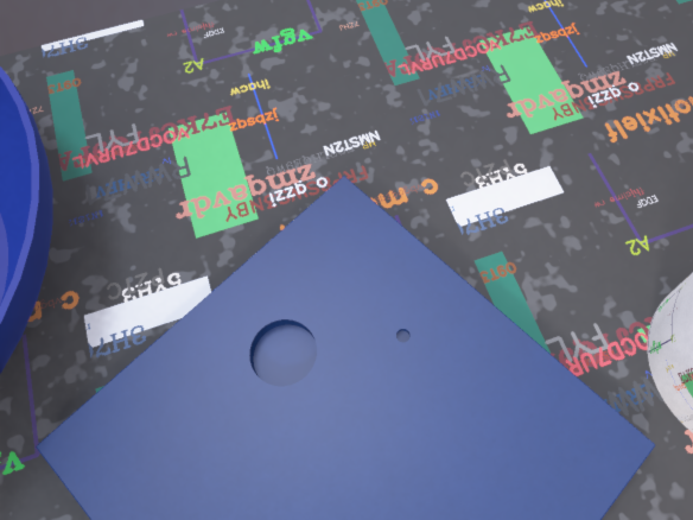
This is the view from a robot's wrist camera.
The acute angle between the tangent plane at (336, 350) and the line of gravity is 90 degrees.
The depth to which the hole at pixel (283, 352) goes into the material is 0.8 cm.
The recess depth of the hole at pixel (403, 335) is 0.3 cm.
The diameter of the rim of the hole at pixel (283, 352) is 2.7 cm.
